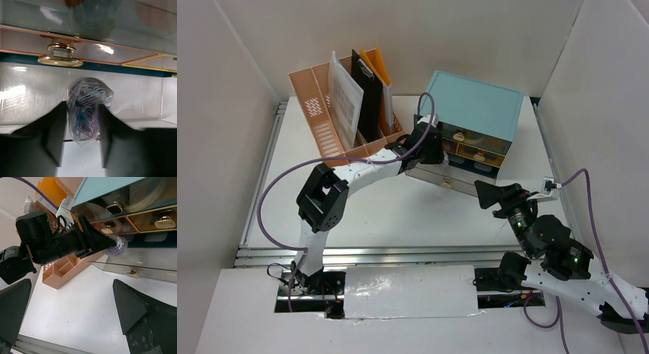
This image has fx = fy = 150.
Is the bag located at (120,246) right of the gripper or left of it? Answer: right
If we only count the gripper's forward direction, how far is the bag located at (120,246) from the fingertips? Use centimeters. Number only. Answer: 18.9
